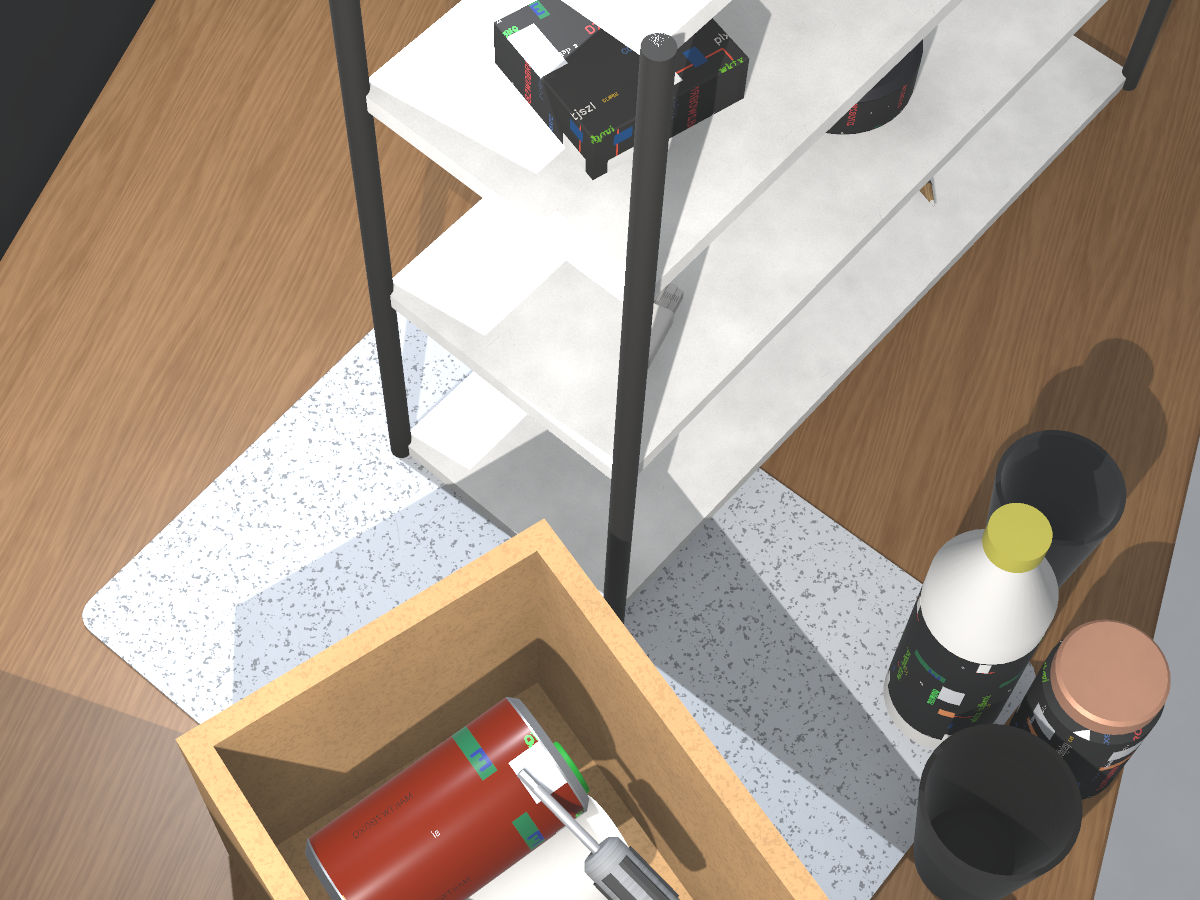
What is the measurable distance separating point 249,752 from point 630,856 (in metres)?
0.184

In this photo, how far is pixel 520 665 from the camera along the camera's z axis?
3.457ft

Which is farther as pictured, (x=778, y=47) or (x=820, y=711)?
(x=820, y=711)

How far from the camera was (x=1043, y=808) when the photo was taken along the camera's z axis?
1013 mm

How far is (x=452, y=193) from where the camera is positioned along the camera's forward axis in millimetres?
1253

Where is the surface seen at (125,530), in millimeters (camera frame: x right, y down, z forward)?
(-271, 46, 1135)

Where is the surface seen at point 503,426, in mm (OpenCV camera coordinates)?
(-56, -14, 1158)

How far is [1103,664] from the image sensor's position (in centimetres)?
98.9

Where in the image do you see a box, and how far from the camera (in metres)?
(603, 79), 0.842 metres

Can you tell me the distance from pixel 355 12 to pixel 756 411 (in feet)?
1.400

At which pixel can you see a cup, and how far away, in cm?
(993, 813), 105.7 cm

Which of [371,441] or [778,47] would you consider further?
[371,441]

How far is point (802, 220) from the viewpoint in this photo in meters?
1.039

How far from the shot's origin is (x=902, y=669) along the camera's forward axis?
3.424 ft

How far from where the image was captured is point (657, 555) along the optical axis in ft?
3.679

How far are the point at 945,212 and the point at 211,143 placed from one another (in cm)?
46.7

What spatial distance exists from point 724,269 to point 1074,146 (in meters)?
0.371

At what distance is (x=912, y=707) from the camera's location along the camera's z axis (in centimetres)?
105.4

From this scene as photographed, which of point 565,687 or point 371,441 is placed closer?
point 565,687
